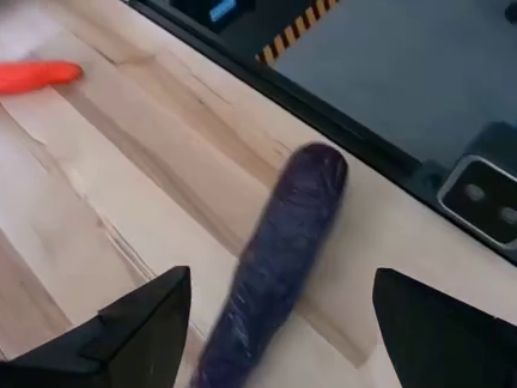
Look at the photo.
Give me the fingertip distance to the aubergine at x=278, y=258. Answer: My estimate: 0.071 metres.
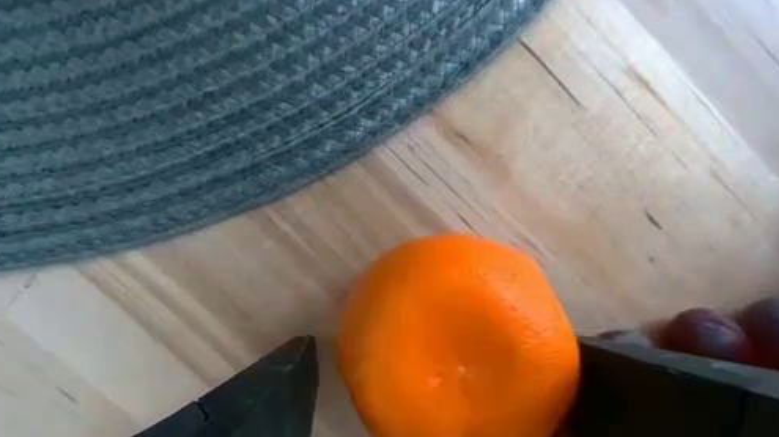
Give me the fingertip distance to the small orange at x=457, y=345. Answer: My estimate: 0.028 metres.
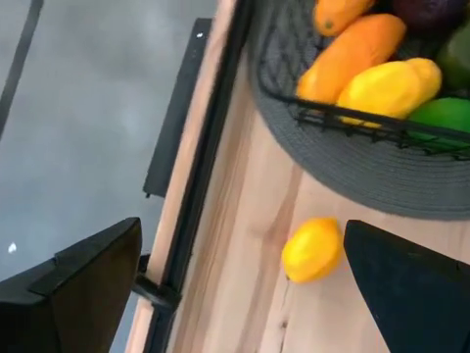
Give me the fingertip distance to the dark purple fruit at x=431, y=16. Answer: My estimate: 0.290 metres.
